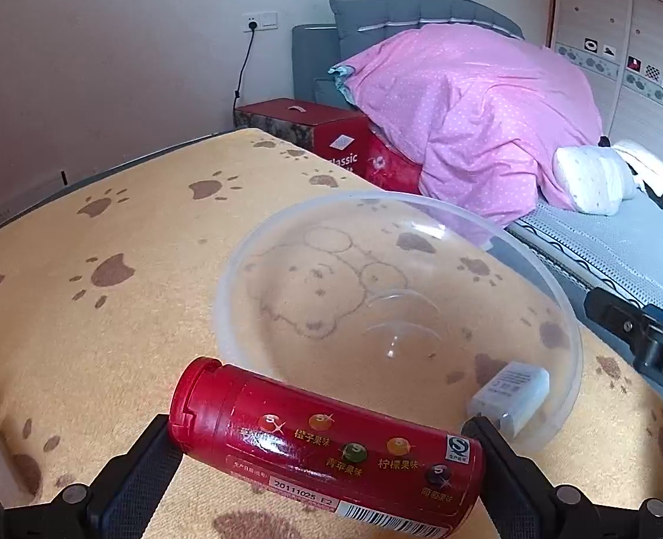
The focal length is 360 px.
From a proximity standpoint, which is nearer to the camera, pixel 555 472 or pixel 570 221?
pixel 555 472

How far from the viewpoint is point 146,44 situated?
3.551ft

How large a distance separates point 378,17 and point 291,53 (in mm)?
443

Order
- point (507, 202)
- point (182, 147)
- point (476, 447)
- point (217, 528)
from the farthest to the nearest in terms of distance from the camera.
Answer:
1. point (507, 202)
2. point (182, 147)
3. point (217, 528)
4. point (476, 447)

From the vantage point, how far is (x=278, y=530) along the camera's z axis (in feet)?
0.419

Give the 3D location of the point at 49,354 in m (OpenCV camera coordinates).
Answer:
(-0.196, 0.052, 0.189)

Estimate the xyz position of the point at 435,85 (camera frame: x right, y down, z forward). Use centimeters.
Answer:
(34.7, -62.5, 106.4)

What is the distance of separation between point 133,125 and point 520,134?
4.590 feet

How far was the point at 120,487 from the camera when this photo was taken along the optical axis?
63 mm

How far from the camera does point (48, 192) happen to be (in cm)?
111.6

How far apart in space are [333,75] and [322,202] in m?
1.385

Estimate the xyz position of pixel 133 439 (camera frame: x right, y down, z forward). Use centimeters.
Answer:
(-10.6, 8.7, 15.4)

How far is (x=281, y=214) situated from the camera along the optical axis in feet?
0.841

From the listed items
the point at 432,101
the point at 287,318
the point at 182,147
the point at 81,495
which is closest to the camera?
the point at 81,495

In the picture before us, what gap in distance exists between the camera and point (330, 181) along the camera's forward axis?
1.243 ft

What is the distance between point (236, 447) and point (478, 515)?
0.129m

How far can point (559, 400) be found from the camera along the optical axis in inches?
5.88

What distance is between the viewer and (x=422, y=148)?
3.870 ft

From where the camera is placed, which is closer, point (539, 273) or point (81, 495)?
point (81, 495)

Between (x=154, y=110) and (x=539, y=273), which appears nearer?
(x=539, y=273)

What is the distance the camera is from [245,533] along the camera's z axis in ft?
0.410

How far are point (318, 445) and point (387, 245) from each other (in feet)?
0.730

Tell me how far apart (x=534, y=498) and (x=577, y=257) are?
3.475 ft
